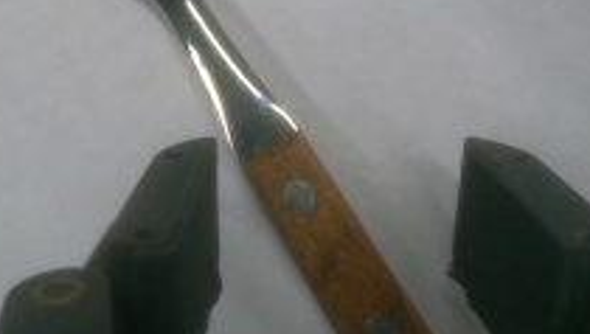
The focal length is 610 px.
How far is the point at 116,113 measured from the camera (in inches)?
5.04

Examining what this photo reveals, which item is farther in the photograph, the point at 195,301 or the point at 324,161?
the point at 324,161

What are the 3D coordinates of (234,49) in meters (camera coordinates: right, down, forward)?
(-0.013, -0.025, 0.127)

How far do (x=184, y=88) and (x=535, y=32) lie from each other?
7.2 centimetres

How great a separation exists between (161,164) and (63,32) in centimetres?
5.7

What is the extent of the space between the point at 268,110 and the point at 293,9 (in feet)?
0.072

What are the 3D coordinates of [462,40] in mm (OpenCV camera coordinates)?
(34, -26, 123)

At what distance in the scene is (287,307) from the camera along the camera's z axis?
123mm

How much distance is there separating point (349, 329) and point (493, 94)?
2.12 inches

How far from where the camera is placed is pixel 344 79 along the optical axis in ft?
0.407

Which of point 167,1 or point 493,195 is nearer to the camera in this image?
point 493,195

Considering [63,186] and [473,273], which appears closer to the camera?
[473,273]

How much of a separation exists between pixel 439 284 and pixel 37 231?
0.083 meters

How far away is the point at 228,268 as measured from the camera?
12.4cm

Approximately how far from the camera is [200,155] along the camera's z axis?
9.2 centimetres

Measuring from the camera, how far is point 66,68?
0.425 ft

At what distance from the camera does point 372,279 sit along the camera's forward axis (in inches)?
4.31

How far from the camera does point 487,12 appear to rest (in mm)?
122

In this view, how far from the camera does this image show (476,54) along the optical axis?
0.401 ft

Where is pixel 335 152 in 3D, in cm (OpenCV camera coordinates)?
(0.8, -0.3, 12.3)
